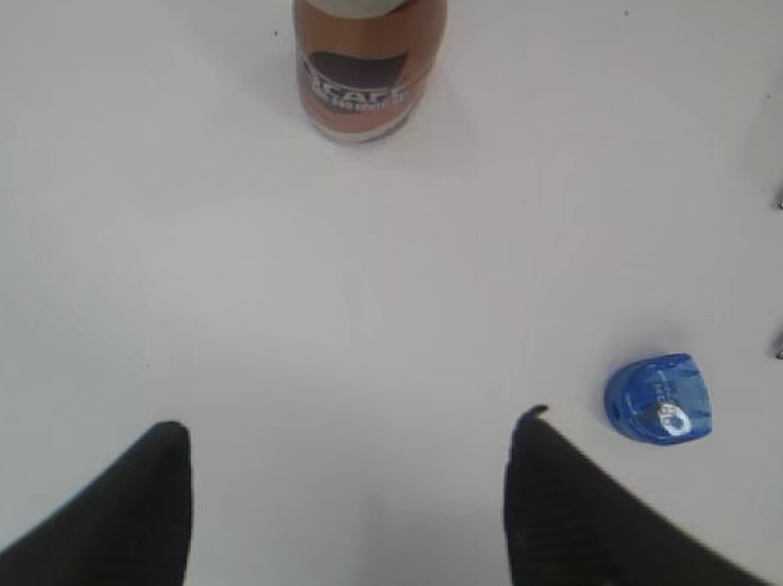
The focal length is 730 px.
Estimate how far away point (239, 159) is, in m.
0.337
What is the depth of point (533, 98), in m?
0.345
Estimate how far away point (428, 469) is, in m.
0.322
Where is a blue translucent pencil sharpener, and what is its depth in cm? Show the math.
Position in the image: (656, 397)
Edge pixels: (646, 359), (667, 444)
Size in the image = sqrt((667 - 646)**2 + (444 - 359)**2) = 88 px
Actual size ~ 3.6 cm
Depth = focal length * actual size / size in the image = 730 * 3.6 / 88 = 29.9 cm
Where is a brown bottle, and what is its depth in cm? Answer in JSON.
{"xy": [370, 8], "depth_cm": 23.2}
